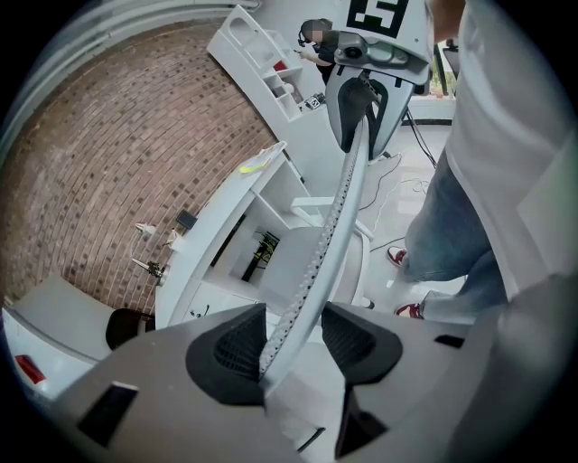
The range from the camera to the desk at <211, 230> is five hundred eighty-six millimetres.
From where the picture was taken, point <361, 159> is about one hundred seventeen millimetres away.
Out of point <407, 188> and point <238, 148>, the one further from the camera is point <238, 148>.
